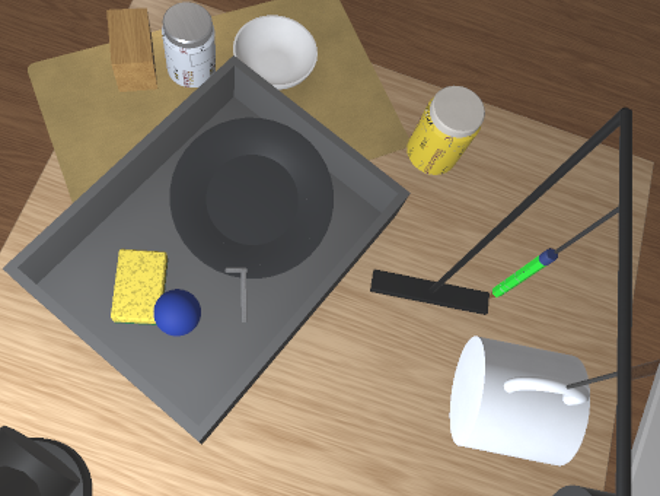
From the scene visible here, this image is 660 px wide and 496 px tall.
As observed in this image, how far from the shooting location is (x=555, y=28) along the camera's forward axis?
214.9 cm

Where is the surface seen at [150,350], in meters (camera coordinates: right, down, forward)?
(-0.223, 0.128, 0.767)

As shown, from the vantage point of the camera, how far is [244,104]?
90.6 centimetres

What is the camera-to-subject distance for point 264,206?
2.621 feet

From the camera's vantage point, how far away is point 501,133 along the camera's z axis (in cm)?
96.1

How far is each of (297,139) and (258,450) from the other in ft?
1.275

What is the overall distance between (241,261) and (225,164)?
0.128m

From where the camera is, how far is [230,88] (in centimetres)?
88.0

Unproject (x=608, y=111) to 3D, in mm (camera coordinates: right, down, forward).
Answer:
(882, -432, 2063)

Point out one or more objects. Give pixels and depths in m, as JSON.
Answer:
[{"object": "pencil", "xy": [525, 273], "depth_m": 0.533}, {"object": "ball", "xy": [177, 312], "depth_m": 0.721}, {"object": "jar", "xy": [188, 44], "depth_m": 0.816}]

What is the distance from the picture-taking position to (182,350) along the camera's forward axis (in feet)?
2.536

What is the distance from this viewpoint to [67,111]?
864mm

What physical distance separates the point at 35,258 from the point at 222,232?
222 millimetres

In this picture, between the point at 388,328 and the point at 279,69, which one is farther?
the point at 279,69

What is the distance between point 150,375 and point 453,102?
513mm

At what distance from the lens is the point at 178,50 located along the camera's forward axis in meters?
0.827
